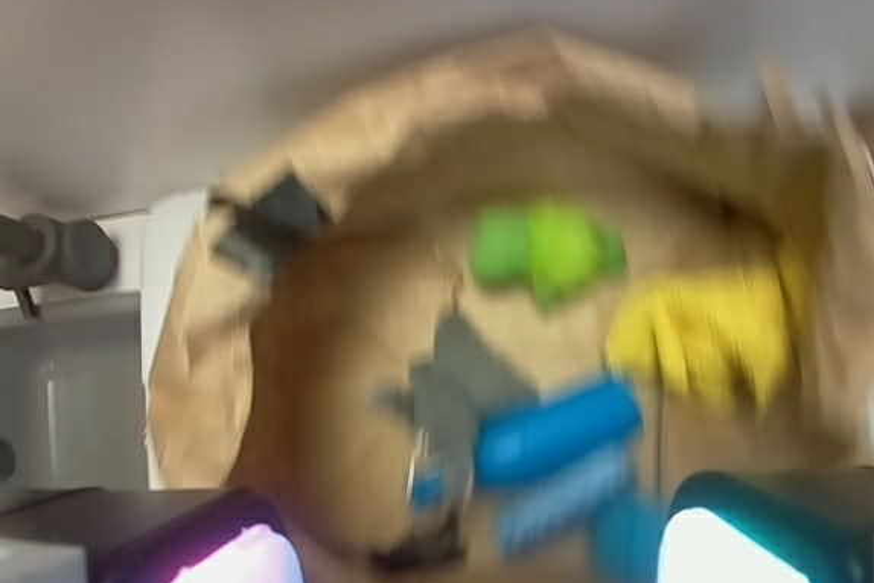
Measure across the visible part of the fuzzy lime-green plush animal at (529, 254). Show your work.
Real span: about 7.6 cm
Opposite edges: (471, 254), (625, 254)
Span in pixels = 625 - 471 = 154 px
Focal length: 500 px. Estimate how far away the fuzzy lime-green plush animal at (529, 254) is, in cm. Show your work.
Distance = focal length * real span / span in pixels = 500 * 7.6 / 154 = 24.7 cm
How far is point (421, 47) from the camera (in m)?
0.194
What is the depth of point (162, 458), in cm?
15.3
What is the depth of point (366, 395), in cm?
26.3
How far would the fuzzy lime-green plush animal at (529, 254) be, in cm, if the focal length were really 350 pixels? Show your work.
Distance = focal length * real span / span in pixels = 350 * 7.6 / 154 = 17.3 cm
